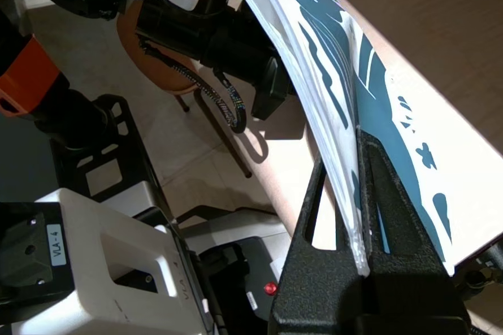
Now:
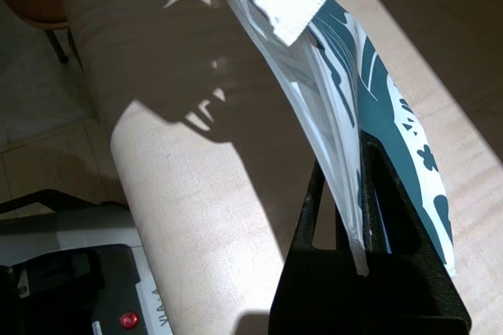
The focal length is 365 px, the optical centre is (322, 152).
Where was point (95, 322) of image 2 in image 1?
[248, 292]
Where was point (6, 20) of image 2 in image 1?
[144, 89]
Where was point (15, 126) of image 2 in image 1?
[165, 165]
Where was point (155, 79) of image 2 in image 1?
[264, 120]
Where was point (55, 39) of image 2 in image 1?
[179, 96]
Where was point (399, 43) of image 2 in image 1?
[401, 64]
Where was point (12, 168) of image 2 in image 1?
[170, 196]
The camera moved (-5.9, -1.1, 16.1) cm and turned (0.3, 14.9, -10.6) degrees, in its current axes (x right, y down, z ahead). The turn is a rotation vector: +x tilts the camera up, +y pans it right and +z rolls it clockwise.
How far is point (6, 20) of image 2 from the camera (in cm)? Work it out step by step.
In image 1: (144, 89)
Lens distortion: too large to triangulate
Depth ≈ 111.7 cm
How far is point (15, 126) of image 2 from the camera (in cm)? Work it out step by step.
In image 1: (165, 165)
Lens distortion: too large to triangulate
Depth ≈ 97.3 cm
